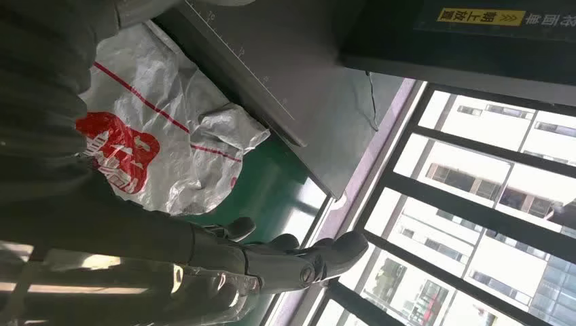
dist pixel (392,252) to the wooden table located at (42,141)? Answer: no wooden table in this image
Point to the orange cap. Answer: no orange cap in this image
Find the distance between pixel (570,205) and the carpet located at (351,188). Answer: not visible
